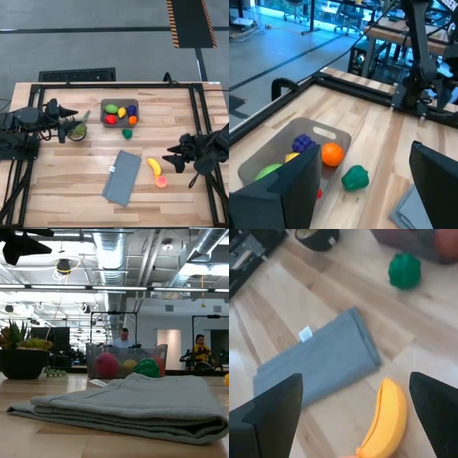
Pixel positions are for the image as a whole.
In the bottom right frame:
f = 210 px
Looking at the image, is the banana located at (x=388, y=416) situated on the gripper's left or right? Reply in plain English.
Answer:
The banana located at (x=388, y=416) is positioned to the gripper's right.
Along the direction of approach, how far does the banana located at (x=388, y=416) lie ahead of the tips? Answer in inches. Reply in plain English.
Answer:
Along the gripper's pointing direction, the banana located at (x=388, y=416) lies ahead of the fingertips by 3.3 in.
